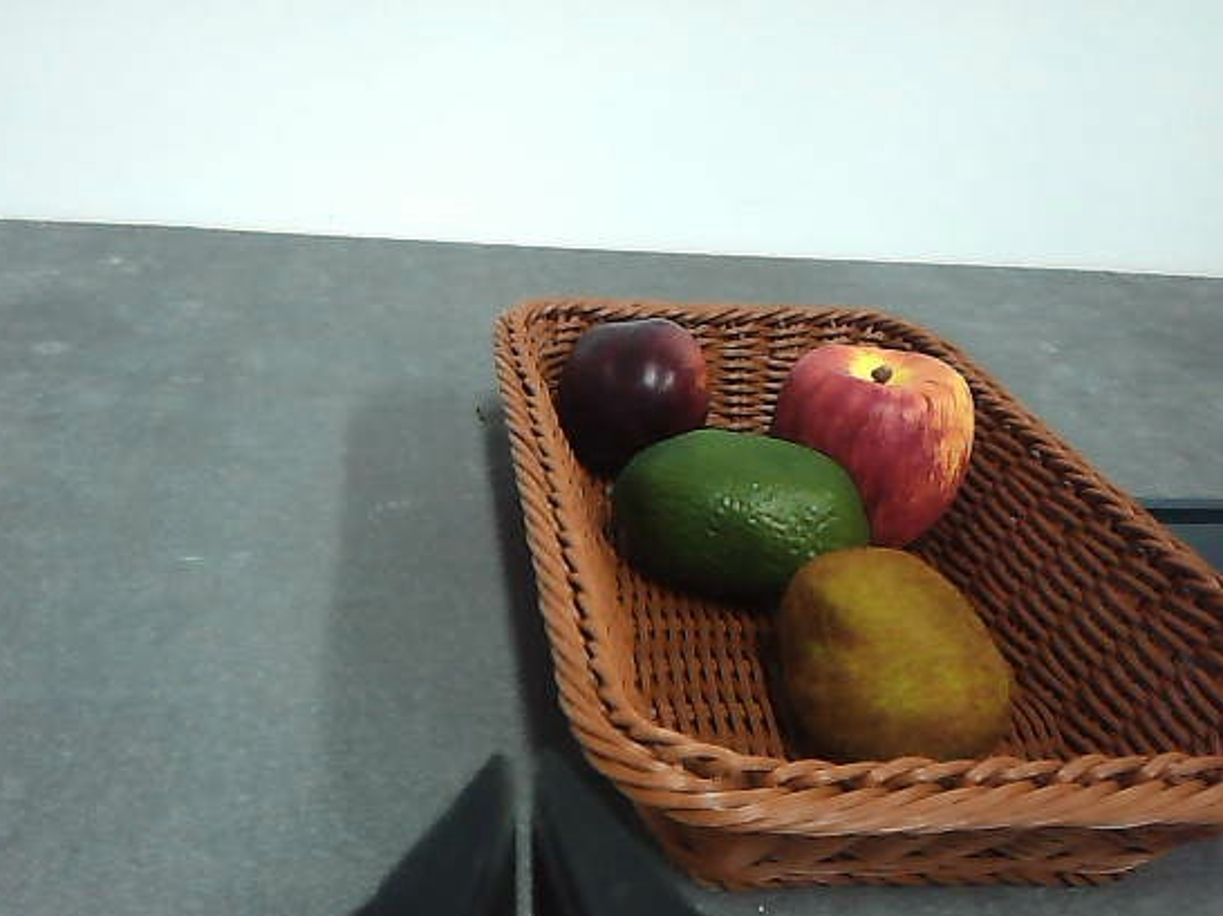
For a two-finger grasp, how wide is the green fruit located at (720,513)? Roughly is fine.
2 in
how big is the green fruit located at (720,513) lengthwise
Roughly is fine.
3 in
